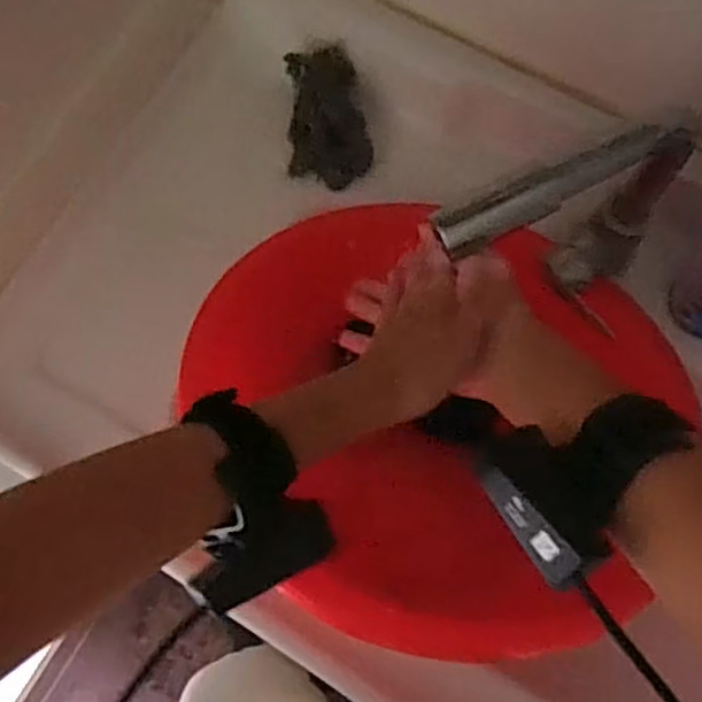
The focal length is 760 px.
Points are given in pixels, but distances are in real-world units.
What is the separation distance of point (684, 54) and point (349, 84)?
265 mm

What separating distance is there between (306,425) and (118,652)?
104.3cm

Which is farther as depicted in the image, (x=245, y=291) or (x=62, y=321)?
(x=62, y=321)

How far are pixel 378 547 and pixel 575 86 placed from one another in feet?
1.266

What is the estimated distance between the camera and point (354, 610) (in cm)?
55.1

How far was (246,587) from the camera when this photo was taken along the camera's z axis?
1.164 ft

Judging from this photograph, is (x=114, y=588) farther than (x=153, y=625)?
No

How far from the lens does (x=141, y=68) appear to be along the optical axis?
0.638 m

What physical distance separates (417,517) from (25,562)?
31.8 cm

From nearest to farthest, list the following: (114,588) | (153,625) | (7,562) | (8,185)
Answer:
(7,562), (114,588), (8,185), (153,625)

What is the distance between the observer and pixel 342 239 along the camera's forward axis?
56.1 centimetres

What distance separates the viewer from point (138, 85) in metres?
0.639

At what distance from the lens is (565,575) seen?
32.7cm

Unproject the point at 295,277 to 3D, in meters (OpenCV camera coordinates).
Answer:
(-0.040, -0.053, 0.548)

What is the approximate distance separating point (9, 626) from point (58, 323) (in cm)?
40.3

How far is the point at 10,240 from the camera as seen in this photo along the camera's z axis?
60.4 cm

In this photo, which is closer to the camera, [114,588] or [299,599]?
[114,588]

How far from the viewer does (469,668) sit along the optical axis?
1.775ft

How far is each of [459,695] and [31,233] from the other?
1.577 feet

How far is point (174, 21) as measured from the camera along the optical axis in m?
0.642

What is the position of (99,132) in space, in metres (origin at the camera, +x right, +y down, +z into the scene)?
(-0.207, -0.179, 0.627)

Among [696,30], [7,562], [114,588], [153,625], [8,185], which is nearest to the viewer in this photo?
[7,562]

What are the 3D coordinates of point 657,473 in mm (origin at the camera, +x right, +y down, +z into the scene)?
(133, 53, 332)
